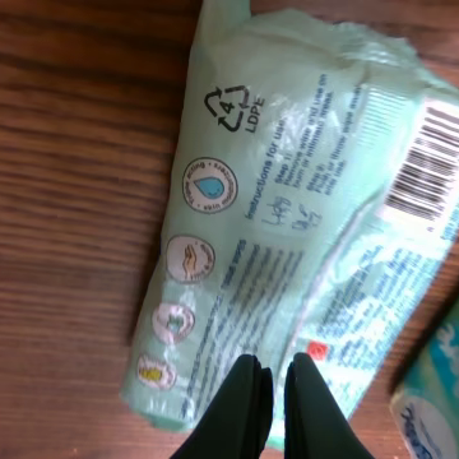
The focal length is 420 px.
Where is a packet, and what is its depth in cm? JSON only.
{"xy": [342, 154], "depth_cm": 8.8}
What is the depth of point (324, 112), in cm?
8.4
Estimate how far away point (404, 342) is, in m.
0.152
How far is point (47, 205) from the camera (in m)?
0.117
